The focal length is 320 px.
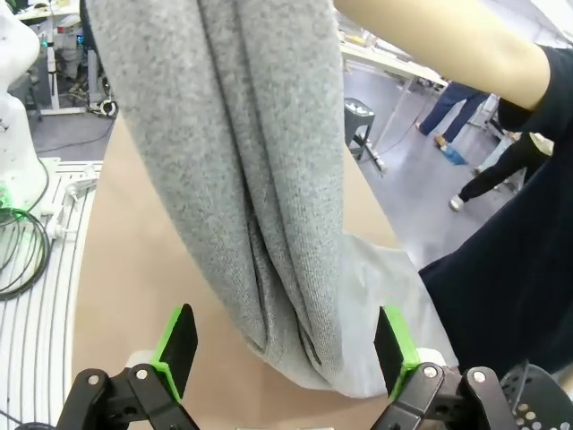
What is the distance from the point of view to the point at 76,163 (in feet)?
2.33

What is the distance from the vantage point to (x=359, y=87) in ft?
11.95

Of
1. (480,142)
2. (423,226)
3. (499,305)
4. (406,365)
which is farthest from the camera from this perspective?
(480,142)

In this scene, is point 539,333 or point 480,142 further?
point 480,142

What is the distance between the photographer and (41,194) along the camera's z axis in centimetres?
61.2

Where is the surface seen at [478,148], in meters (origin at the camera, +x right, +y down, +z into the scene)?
(2.470, -0.971, 3.602)

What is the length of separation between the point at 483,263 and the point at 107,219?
2.120ft

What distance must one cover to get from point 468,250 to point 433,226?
1.82m

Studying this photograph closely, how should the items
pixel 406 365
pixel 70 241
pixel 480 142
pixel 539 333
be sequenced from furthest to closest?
pixel 480 142, pixel 70 241, pixel 539 333, pixel 406 365

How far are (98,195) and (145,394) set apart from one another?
538mm

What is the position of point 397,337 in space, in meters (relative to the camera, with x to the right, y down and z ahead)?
(0.040, 0.041, 0.109)

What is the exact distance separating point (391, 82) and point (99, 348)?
15.719 feet

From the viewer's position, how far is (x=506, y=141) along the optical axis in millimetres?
2685

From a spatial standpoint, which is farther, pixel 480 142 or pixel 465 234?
pixel 480 142

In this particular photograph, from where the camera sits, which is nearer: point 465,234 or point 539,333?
point 539,333

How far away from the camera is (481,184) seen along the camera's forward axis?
2187 millimetres

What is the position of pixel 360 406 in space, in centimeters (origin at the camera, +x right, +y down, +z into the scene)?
(10.3, 25.4, 39.6)

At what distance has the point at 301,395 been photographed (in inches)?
15.34

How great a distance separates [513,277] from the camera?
424 millimetres

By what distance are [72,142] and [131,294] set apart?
1969 millimetres

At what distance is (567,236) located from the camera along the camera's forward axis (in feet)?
1.12

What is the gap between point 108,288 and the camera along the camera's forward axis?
1.358 feet

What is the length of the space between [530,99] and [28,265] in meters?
0.86
